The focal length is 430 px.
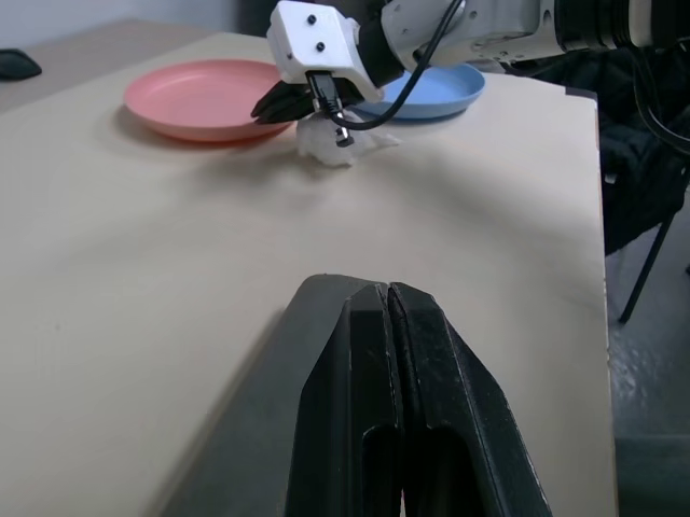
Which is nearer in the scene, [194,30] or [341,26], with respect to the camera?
[341,26]

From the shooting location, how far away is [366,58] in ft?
1.050

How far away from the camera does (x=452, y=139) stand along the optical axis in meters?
0.434

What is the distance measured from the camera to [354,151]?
38.9cm

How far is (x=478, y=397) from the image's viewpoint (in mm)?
63

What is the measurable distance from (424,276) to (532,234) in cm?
10.3

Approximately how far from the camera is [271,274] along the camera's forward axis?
278 mm

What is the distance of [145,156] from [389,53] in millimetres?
239

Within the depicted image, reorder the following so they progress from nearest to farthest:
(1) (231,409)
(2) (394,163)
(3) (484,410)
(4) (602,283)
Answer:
1. (3) (484,410)
2. (1) (231,409)
3. (4) (602,283)
4. (2) (394,163)

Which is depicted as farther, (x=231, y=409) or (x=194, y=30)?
(x=194, y=30)

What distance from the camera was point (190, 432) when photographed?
196 millimetres

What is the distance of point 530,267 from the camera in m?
0.295

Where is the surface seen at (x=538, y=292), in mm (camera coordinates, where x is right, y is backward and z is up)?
(126, -278, -20)

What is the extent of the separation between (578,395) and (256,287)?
0.193m

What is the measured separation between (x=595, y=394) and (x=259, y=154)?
0.326m

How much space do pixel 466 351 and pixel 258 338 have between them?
0.182 meters

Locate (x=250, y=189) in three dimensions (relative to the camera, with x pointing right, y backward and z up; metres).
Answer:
(-0.080, -0.356, 0.061)

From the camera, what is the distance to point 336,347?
72 mm

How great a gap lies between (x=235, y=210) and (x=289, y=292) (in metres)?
0.103

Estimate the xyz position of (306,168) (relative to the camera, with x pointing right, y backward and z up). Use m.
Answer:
(-0.035, -0.382, 0.084)

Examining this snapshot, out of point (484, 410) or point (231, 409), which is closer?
point (484, 410)

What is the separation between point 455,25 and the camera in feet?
0.937

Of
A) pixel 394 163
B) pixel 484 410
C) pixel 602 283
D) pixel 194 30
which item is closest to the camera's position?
pixel 484 410
